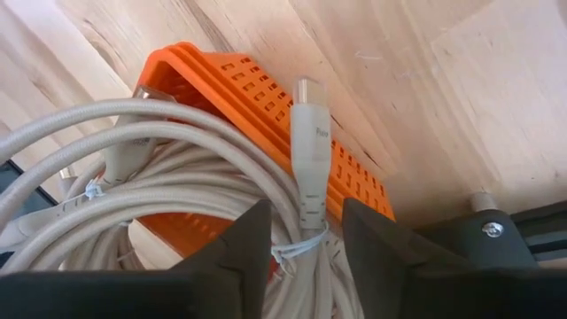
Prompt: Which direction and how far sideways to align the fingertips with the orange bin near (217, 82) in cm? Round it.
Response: Best guess: 4 cm left.

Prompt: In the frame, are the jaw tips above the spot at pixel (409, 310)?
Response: Yes.

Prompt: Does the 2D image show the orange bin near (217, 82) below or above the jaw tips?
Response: In the 2D image, the orange bin near (217, 82) is above the jaw tips.

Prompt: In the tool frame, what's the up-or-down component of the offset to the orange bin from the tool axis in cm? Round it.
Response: 4 cm up.

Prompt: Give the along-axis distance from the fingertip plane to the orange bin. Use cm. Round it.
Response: 2 cm.

